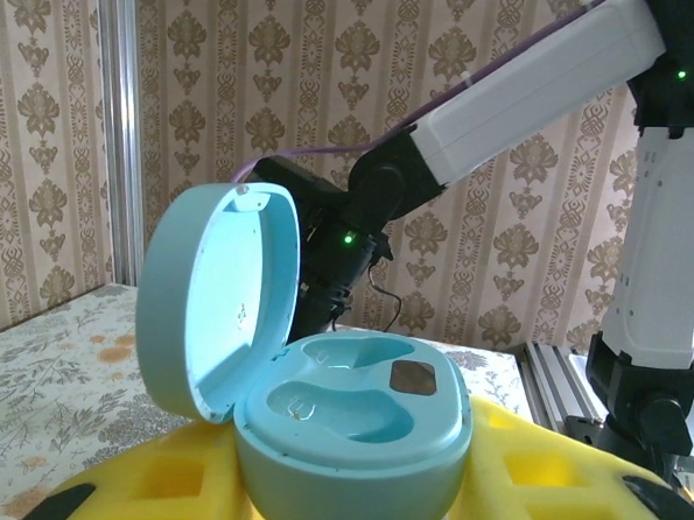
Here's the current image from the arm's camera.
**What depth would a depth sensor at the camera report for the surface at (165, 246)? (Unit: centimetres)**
Somewhere near 6.8 centimetres.

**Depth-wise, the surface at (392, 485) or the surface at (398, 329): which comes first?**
The surface at (392, 485) is closest.

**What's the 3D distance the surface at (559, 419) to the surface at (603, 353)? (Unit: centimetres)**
16.5 centimetres or so.

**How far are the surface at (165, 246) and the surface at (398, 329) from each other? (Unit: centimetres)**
73.7 centimetres

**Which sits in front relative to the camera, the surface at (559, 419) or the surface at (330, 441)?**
The surface at (330, 441), by the look of it.

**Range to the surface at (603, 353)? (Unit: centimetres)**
It's roughly 41.9 centimetres from the lens.

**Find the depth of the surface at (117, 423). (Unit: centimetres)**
Roughly 46.3 centimetres from the viewpoint.

